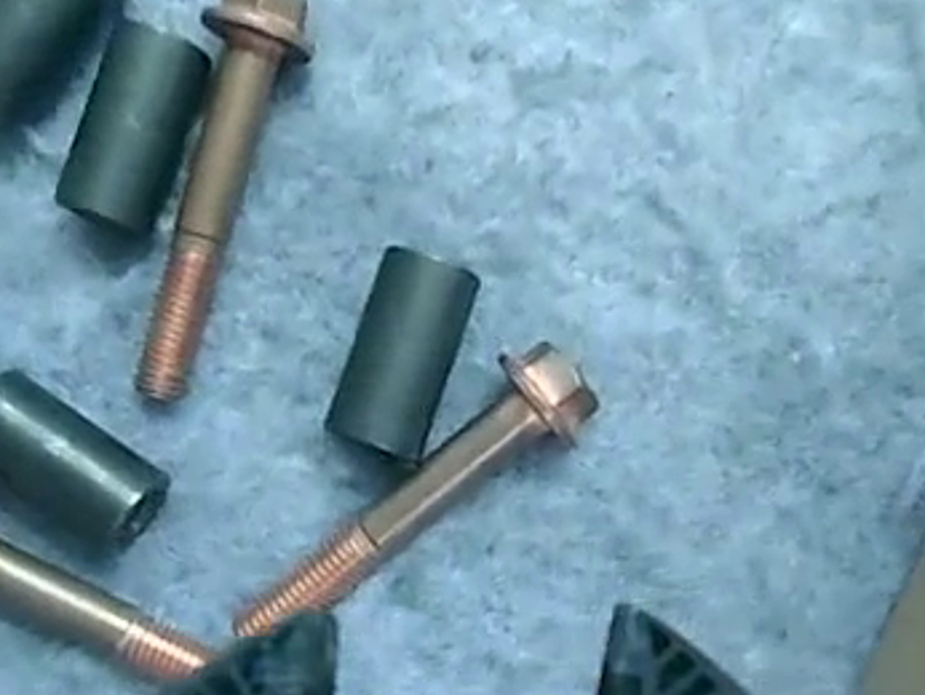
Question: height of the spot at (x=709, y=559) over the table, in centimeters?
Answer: 0.0 cm

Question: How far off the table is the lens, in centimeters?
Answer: 21.6 cm

